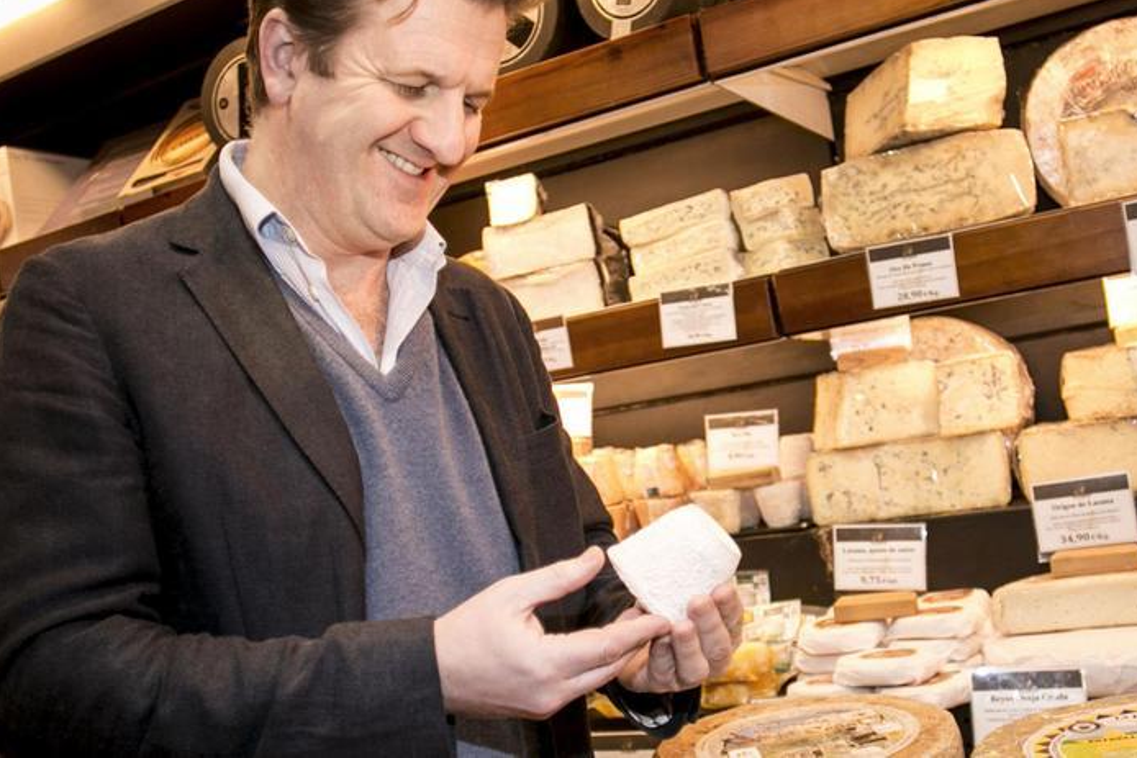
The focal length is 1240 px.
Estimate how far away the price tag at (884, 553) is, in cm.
240.6
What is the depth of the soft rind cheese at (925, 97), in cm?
228.1
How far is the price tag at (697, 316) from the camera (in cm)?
241.6
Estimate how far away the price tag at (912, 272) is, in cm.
216.4
